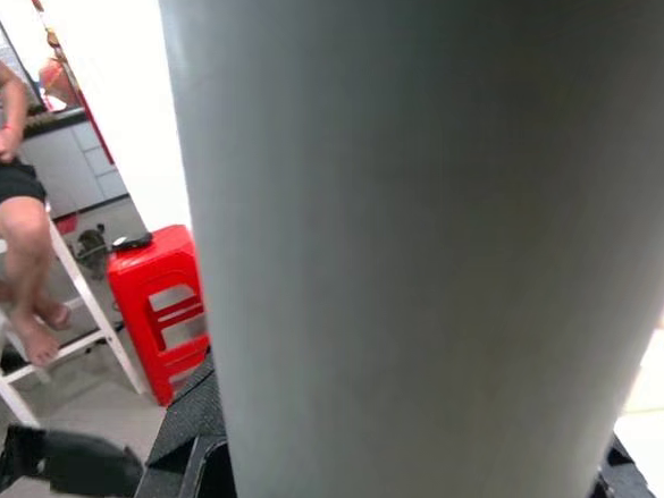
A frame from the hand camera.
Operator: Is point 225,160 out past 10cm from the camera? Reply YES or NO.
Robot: NO
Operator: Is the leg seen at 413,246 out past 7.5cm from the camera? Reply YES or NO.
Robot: NO
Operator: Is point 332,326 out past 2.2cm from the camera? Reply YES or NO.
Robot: YES
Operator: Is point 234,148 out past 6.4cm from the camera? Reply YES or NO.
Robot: NO
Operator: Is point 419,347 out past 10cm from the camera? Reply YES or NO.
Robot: NO
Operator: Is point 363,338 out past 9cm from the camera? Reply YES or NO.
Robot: NO
